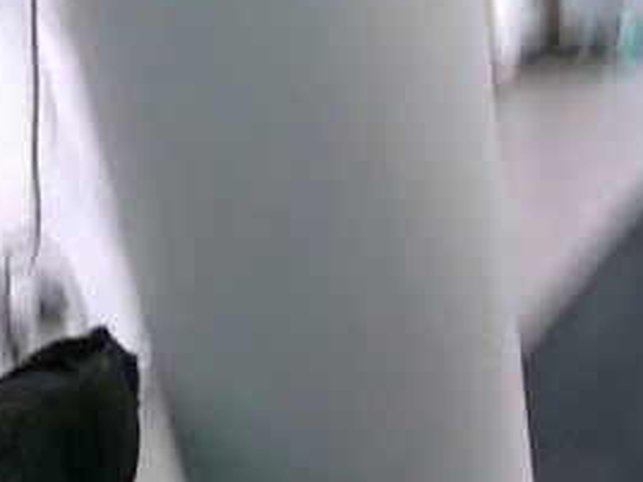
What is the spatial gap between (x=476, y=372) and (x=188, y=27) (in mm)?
39

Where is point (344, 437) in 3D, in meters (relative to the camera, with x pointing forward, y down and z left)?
(0.084, 0.017, -0.002)

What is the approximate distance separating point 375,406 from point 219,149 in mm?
26

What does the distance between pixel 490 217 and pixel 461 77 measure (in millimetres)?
13

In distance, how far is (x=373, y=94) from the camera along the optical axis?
7.5 cm

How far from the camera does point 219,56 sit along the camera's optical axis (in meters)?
0.07

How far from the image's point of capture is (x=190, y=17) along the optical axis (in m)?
0.07

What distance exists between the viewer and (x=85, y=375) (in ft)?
0.27

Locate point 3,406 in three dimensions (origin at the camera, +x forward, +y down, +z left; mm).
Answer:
(81, 14, 26)

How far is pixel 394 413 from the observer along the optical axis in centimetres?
8.4

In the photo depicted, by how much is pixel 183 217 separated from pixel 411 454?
0.03 metres

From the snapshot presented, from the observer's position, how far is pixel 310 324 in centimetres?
8.0

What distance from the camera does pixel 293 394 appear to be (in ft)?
0.27

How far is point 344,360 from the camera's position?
8.1cm

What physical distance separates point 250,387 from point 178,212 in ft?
0.05

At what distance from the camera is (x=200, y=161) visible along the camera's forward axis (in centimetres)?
7.8

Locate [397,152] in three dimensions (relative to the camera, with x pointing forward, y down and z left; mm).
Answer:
(77, -7, -6)
